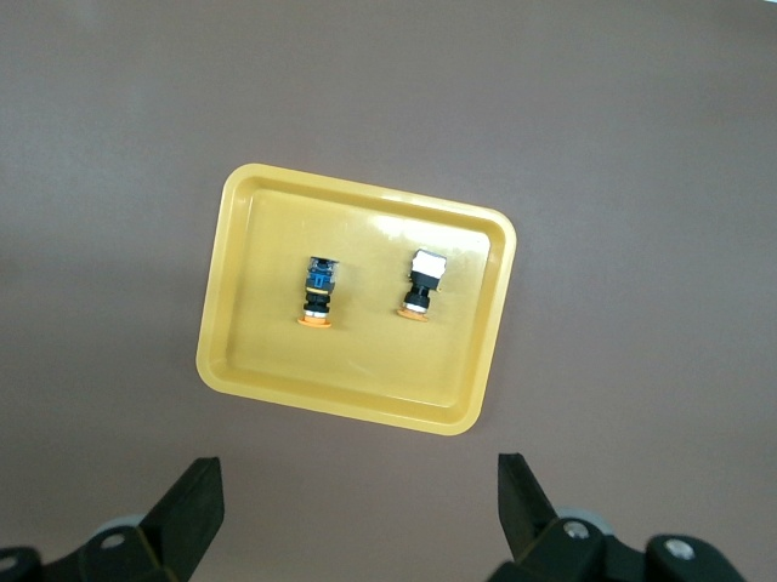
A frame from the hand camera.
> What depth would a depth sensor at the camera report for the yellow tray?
Looks like 56.2 cm.
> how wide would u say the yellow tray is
Close to 33.0 cm.
